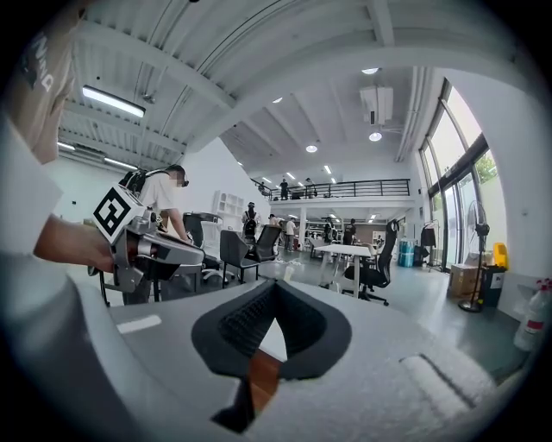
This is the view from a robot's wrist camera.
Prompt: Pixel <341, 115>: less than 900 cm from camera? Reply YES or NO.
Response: YES

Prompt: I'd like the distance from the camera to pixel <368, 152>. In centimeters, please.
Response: Around 490.7 cm.

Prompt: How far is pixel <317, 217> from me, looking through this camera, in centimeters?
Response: The depth is 671.9 cm.

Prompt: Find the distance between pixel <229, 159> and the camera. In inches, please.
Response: It's roughly 154.6 in from the lens.

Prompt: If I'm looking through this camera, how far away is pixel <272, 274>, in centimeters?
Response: Approximately 252.3 cm.

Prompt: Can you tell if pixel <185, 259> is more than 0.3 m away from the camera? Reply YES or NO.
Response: NO

